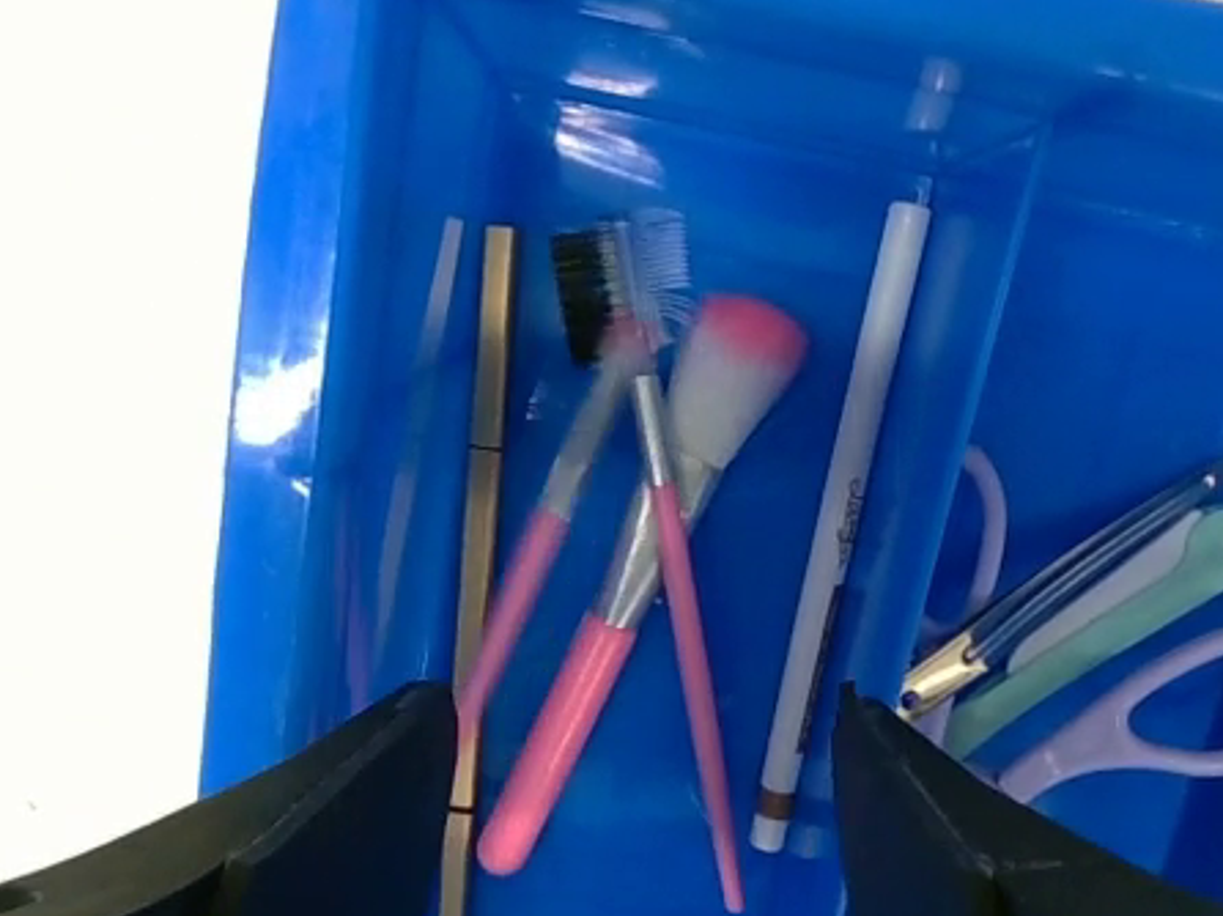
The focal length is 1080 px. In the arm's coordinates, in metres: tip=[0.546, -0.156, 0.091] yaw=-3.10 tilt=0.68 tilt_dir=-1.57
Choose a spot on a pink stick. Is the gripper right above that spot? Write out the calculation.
Pink stick: pixel (675, 563)
Going straight down, the gripper lands at: (640, 614)
Gap right in the picture ≈ 0.007 m
Gap up in the picture ≈ 0.011 m
Picture right, in the arm's axes = (cos(yaw), sin(yaw)) = (cos(-3.10), sin(-3.10)) = (-0.999, -0.042)
Picture up, in the arm's axes = (-sin(yaw), cos(yaw)) = (0.042, -0.999)
Move = gap right * picture right + gap up * picture up = 0.007 * (-0.999, -0.042) + 0.011 * (0.042, -0.999) = (-0.007, -0.011) m
Target = tip + move = (0.546, -0.156) + (-0.007, -0.011) = (0.539, -0.167) m
Length of the move = sqrt((-0.007)^2 + (-0.011)^2) = 0.013 m
Lined up (within 0.02 m)? 0.013 < 0.02, so yes
